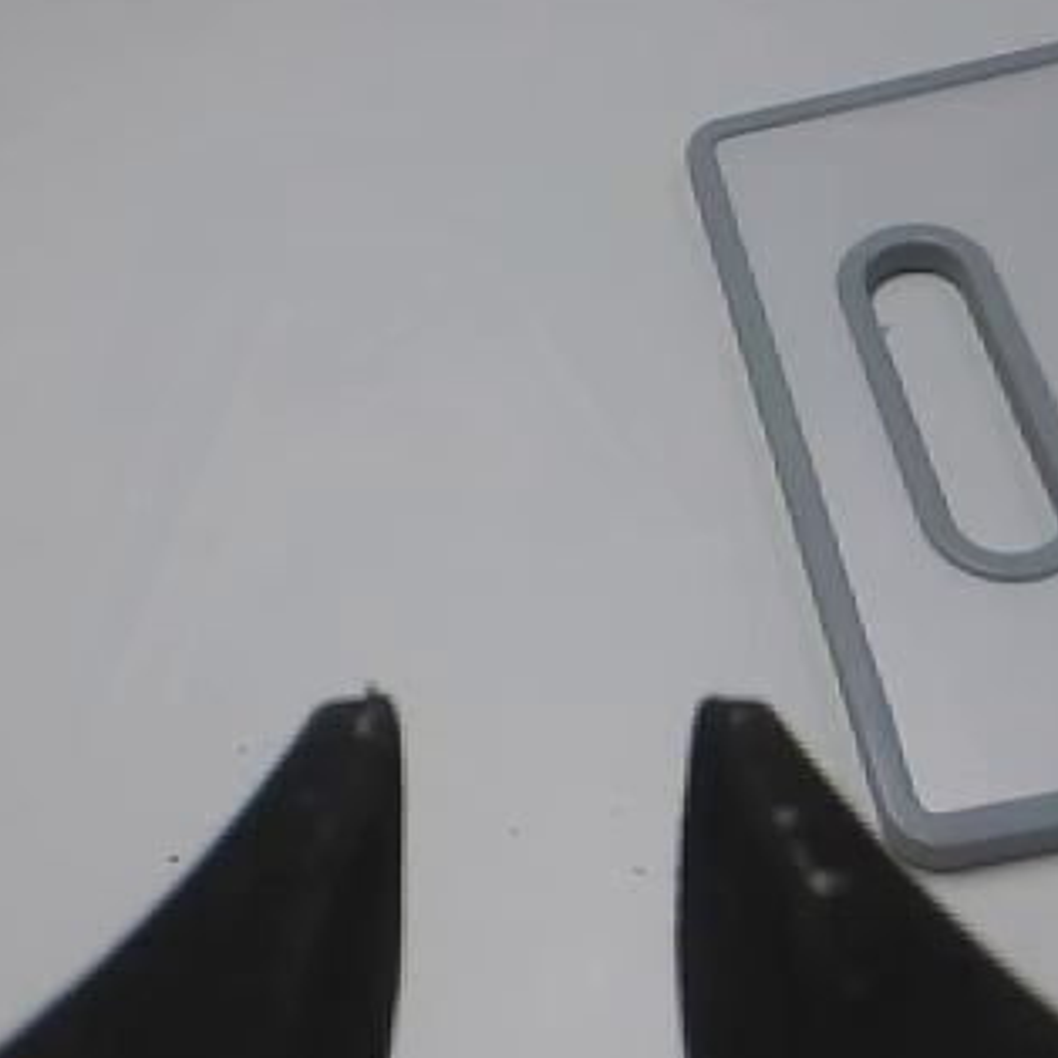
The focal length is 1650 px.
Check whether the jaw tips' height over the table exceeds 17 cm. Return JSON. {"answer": true}
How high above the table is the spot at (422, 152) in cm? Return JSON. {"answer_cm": 0.0}
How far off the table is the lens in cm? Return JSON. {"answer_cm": 33.7}
